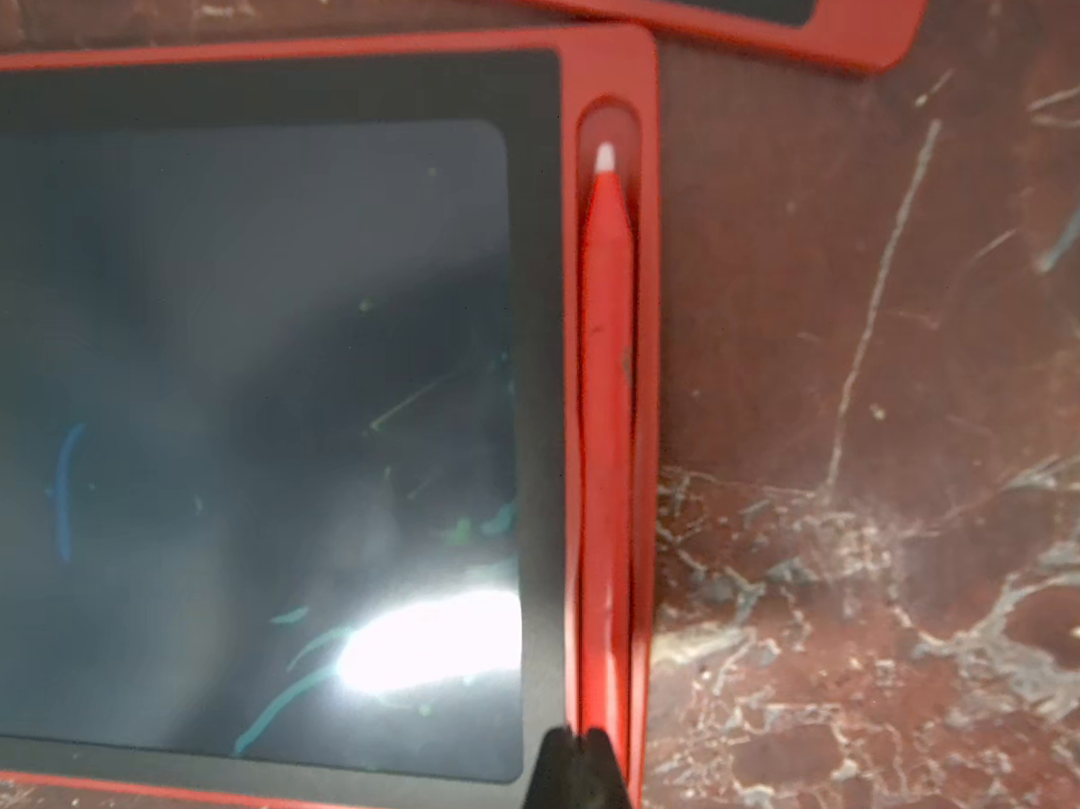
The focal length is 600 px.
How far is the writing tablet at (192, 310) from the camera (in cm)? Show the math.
Actual span ~ 14.4 cm
Endpoints: (192, 48), (192, 792)
Span in pixels = 792 - 48 = 744 px
Depth = focal length * actual span / span in pixels = 600 * 14.4 / 744 = 11.6 cm
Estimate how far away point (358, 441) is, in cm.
11.3
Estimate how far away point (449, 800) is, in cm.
13.0
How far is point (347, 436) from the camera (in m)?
0.113
